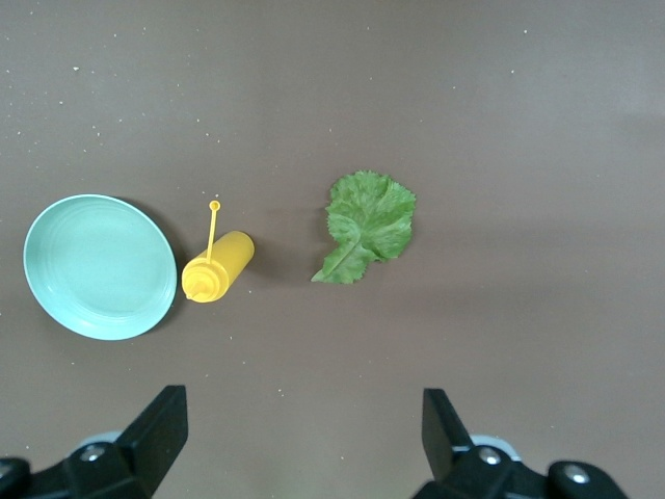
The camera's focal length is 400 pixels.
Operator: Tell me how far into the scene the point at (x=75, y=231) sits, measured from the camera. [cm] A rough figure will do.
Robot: about 53 centimeters
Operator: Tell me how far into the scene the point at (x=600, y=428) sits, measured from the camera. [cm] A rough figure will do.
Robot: about 61 centimeters
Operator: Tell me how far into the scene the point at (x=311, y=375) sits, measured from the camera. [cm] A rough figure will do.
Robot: about 59 centimeters
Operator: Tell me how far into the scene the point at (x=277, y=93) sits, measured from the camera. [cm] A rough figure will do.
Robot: about 49 centimeters
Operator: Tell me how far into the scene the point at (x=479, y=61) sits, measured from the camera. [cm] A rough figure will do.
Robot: about 49 centimeters
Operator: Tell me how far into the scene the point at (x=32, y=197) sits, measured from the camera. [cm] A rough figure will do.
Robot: about 52 centimeters
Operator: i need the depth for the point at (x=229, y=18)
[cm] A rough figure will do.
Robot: about 47 centimeters
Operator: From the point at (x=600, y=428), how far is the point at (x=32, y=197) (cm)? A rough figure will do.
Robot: about 88 centimeters
